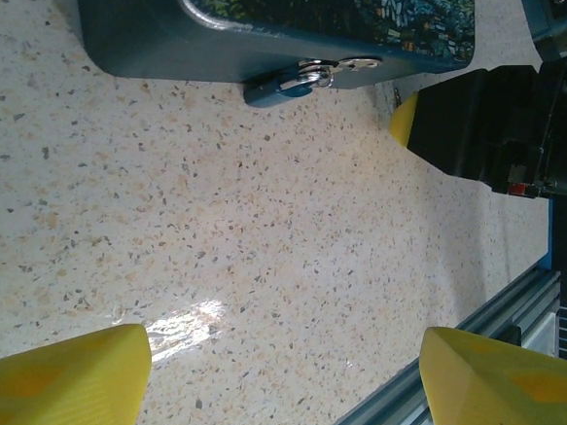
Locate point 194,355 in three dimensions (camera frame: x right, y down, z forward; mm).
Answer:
(-42, 68, 180)

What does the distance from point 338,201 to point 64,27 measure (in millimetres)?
170

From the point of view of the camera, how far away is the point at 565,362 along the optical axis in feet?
0.237

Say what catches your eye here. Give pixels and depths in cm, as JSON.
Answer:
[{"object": "padlock", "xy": [281, 85], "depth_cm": 17.1}]

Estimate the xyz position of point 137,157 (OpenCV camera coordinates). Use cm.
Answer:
(-6.1, -2.3, 15.6)

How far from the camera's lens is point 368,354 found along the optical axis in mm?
275

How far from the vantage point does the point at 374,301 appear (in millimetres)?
277

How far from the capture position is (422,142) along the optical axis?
0.744 ft

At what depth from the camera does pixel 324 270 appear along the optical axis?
0.239 m

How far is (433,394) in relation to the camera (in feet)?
0.289

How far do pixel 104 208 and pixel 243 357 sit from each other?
106 millimetres

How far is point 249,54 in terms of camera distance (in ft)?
0.426

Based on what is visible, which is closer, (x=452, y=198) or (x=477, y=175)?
(x=477, y=175)

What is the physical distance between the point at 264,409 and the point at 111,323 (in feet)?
0.345

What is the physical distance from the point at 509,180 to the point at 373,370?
16.5 centimetres

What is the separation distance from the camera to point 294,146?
215 mm

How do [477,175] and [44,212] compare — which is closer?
[44,212]

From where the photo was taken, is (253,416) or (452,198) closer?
(253,416)
